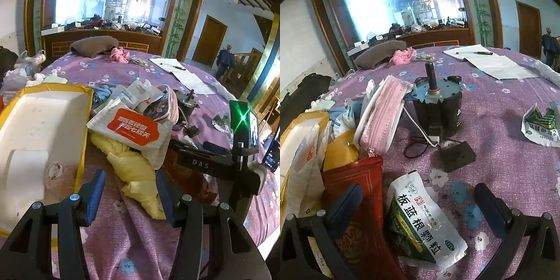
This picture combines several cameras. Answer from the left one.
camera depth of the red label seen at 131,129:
18.6 centimeters.
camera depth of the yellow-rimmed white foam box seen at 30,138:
18.2 centimeters.
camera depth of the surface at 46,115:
22.4 centimeters.
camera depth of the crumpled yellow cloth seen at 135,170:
17.1 centimeters.
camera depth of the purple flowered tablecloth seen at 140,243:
13.3 centimeters.
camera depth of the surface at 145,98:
27.6 centimeters.
